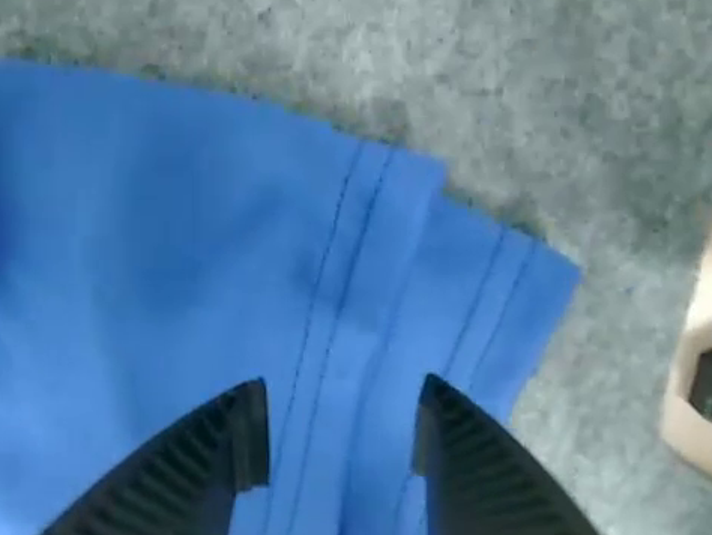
Query: Is the spot at pixel (x=203, y=526) in excess of 6 cm from the lens? Answer yes or no.
Result: yes
Query: At what distance from the camera does the spot at pixel (x=260, y=398) appear?
Result: about 12.7 cm
Query: Tell me the distance from the viewpoint to the spot at pixel (x=156, y=483).
Result: about 10.0 cm
